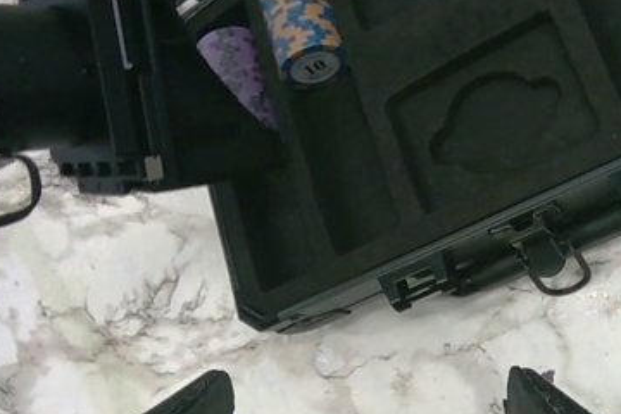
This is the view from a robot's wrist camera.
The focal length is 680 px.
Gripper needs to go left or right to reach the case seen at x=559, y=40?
right
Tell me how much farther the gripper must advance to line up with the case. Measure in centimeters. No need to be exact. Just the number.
22
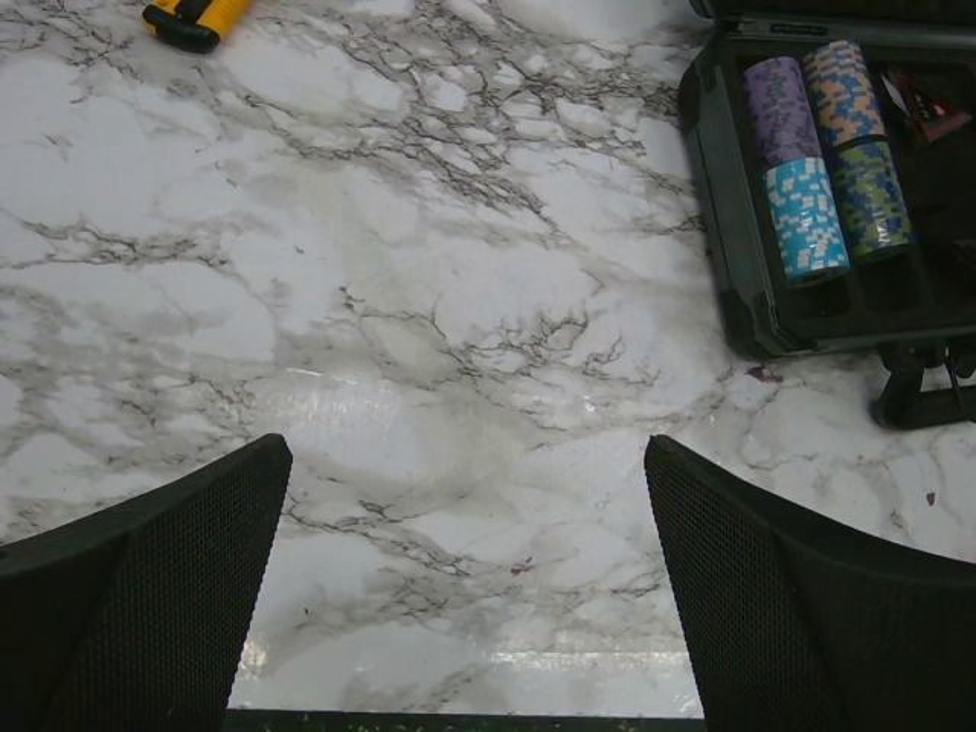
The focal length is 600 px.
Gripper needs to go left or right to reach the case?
right
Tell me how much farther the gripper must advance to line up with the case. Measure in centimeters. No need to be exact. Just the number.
19
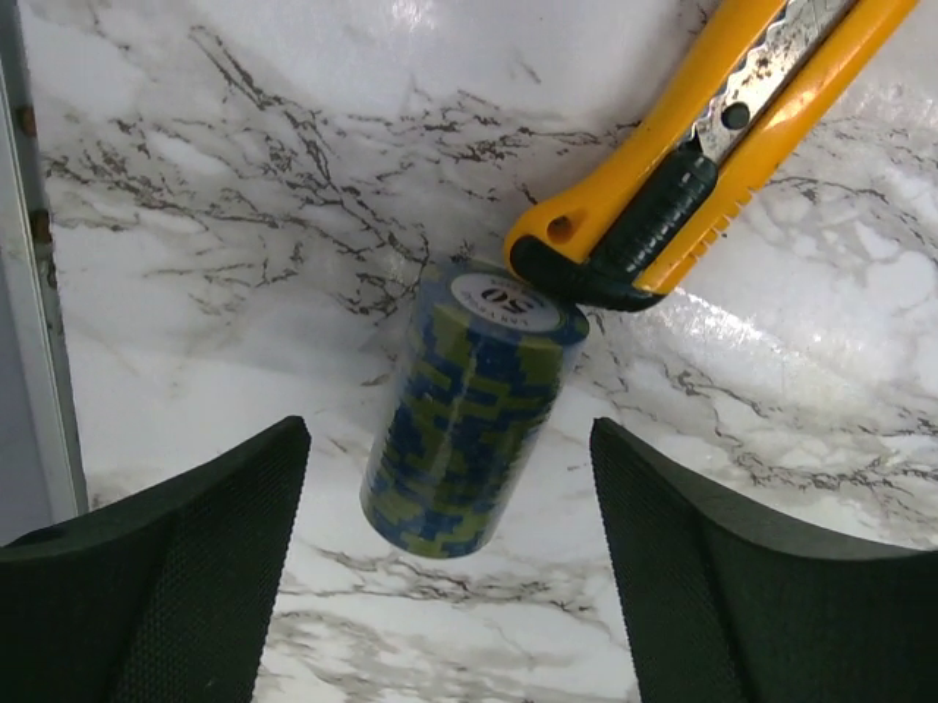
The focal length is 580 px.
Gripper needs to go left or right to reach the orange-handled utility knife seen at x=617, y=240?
right
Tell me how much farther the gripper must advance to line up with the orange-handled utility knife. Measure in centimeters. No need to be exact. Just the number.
2
